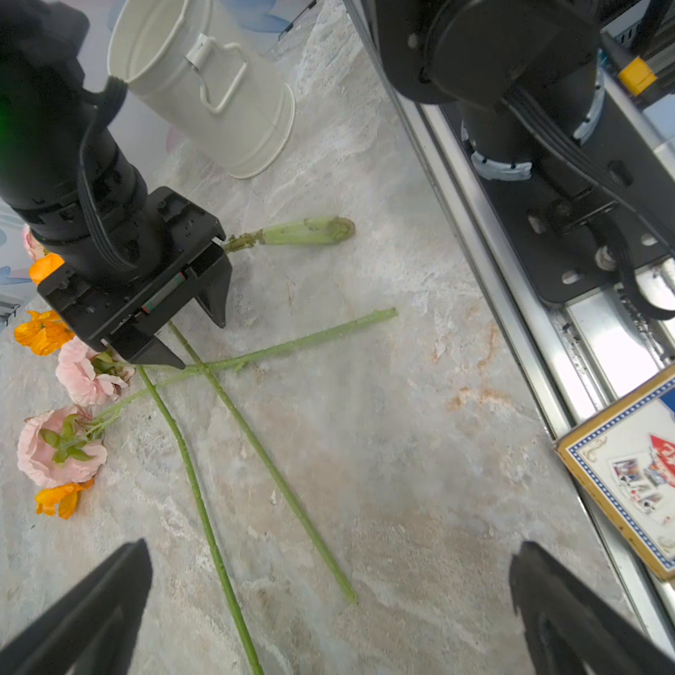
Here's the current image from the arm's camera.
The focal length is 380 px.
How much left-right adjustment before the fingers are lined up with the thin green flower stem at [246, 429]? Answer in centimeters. left: 6 centimeters
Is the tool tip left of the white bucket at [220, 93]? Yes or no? no
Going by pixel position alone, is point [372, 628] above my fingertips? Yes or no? no
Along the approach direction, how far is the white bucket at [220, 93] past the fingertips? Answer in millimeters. 266 millimeters
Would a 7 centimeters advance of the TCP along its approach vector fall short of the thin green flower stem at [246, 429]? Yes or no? yes
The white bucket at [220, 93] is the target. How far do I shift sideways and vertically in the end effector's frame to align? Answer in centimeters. left: 8 centimeters; up: 12 centimeters
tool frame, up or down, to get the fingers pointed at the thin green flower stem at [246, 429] down
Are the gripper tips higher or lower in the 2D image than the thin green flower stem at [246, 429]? lower
